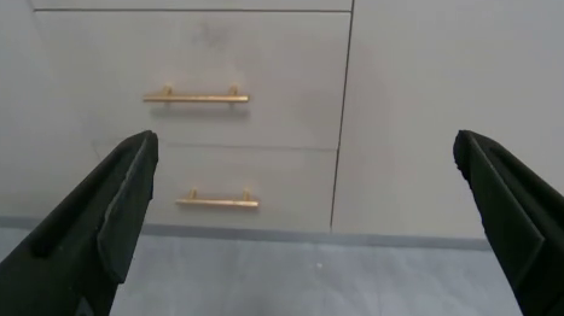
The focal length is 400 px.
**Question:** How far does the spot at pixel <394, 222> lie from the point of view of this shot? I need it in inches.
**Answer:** 34.0

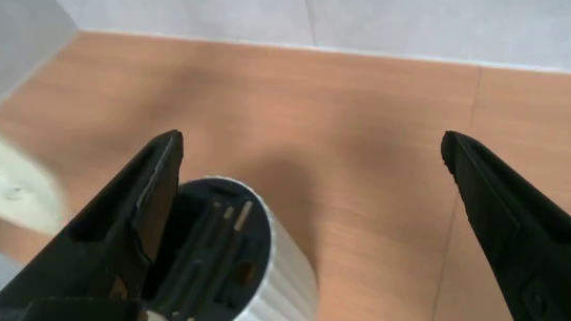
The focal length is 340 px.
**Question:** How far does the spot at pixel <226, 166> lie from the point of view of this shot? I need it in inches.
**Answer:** 23.5

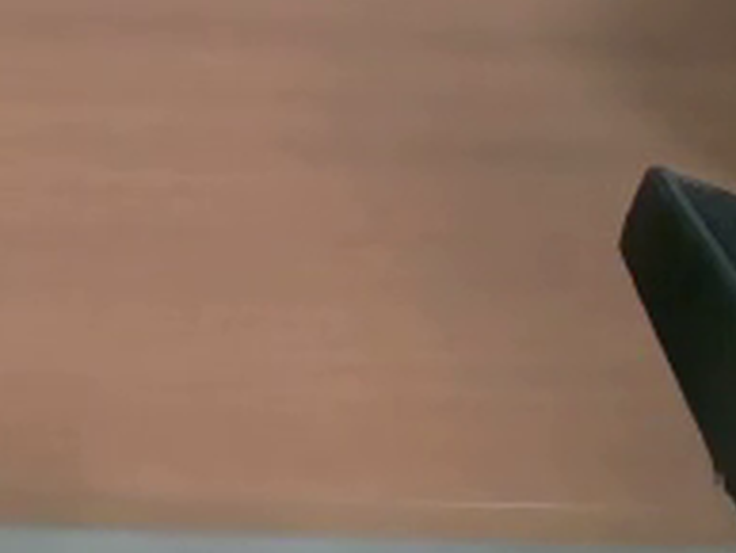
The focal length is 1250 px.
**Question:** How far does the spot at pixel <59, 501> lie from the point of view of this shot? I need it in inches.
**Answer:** 13.8

